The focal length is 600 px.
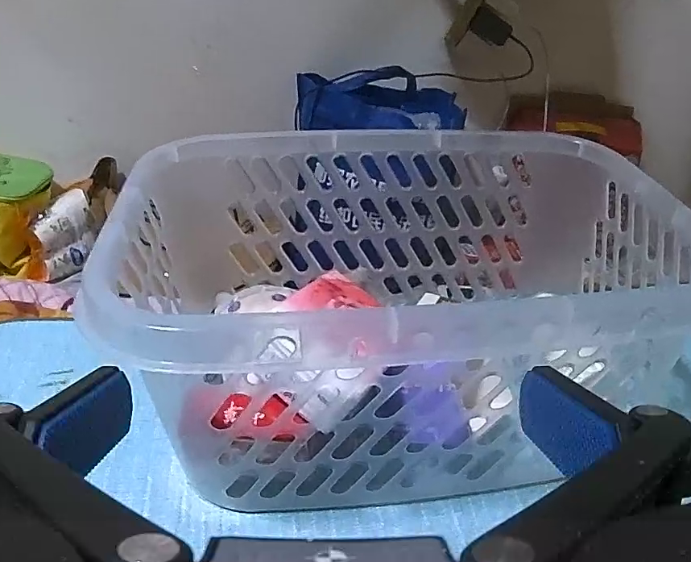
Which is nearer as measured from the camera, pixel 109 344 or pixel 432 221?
pixel 109 344

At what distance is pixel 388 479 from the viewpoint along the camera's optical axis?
261 mm

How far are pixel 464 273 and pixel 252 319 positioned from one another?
0.757 feet

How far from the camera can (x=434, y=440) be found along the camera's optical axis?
246 mm

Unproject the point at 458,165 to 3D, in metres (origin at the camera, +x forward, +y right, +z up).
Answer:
(0.360, 0.070, 0.070)

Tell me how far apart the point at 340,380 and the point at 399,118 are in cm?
71.9

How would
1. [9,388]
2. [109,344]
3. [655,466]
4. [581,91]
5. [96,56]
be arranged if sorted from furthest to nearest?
[581,91] > [96,56] > [9,388] > [109,344] > [655,466]

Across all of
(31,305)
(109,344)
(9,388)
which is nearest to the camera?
(109,344)

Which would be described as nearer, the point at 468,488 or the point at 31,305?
the point at 468,488

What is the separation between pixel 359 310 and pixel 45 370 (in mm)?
248

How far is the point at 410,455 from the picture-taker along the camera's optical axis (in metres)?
0.251

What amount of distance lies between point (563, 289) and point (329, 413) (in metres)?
0.222

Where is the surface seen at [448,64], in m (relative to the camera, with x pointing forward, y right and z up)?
(0.950, 0.175, 0.360)

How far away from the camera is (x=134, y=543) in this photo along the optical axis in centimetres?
6.3

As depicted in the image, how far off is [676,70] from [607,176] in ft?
2.792

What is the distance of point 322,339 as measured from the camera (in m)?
0.190

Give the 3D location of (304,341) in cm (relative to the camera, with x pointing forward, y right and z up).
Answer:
(18.9, -1.3, -1.9)

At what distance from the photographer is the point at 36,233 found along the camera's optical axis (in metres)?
0.914

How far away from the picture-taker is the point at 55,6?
0.840 meters

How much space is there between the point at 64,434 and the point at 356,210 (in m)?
0.278

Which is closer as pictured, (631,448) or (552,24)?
(631,448)

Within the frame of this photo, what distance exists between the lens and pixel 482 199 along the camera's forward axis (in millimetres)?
373

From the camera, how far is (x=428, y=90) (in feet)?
3.140
